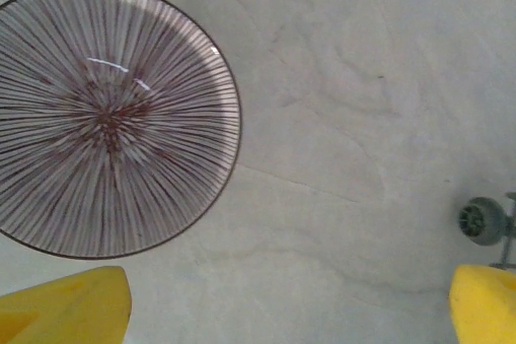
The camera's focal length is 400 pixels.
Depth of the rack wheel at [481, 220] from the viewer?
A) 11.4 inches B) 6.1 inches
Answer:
A
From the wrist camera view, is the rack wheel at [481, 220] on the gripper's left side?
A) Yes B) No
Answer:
B
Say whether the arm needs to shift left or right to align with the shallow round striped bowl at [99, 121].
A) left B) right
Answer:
A
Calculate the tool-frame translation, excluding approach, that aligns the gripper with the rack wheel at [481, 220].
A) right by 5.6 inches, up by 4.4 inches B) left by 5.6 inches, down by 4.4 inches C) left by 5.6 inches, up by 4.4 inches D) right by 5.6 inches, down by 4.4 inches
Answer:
D
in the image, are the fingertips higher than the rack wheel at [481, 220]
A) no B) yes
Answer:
A
